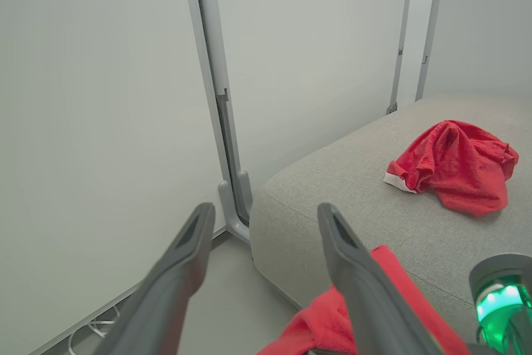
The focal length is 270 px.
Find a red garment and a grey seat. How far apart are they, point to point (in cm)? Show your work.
Red garment: at (459, 161), depth ≈ 41.8 cm
Grey seat: at (439, 239), depth ≈ 38.7 cm
Difference across the image ≈ 12.7 cm
Depth difference = 41.8 − 38.7 = 3.1 cm
Distance = √(difference across the image² + depth difference²) = √(12.7² + 3.1²) = 13.1 cm
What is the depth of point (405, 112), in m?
0.88
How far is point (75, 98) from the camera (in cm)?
50.0
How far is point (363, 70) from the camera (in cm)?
117.9
